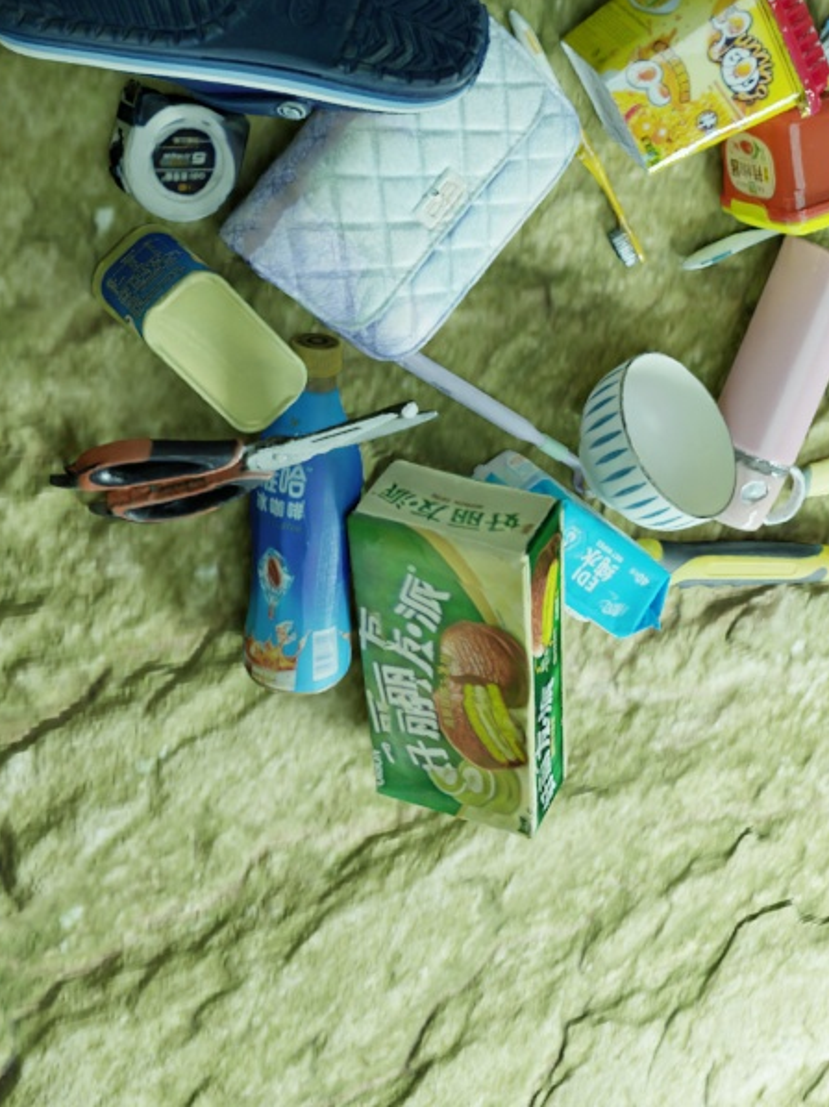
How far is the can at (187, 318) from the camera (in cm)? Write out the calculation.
Edges: (118, 243), (287, 408)
Physical size across the line of sight ≈ 12.7 cm
Size in the image = √((287 - 118)² + (408 - 243)²) = 236 px
Focal length ≈ 1700 px
Depth = focal length × physical size / size in the image = 1700 × 12.7 / 236 = 91.5 cm
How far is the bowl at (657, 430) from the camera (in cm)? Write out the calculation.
Edges: (658, 353), (658, 531)
Physical size across the line of sight ≈ 11.6 cm
Size in the image = 531 - 353 = 178 px
Depth = focal length × physical size / size in the image = 1700 × 11.6 / 178 = 110.8 cm
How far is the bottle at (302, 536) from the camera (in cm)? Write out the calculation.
Edges: (318, 333), (291, 691)
Physical size across the line of sight ≈ 21.1 cm
Size in the image = √((318 - 291)² + (691 - 333)²) = 359 px
Depth = focal length × physical size / size in the image = 1700 × 21.1 / 359 = 99.9 cm
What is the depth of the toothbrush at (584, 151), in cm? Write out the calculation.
Edges: (510, 10), (636, 264)
Physical size across the line of sight ≈ 17.3 cm
Size in the image = √((636 - 510)² + (264 - 10)²) = 284 px
Depth = focal length × physical size / size in the image = 1700 × 17.3 / 284 = 103.6 cm
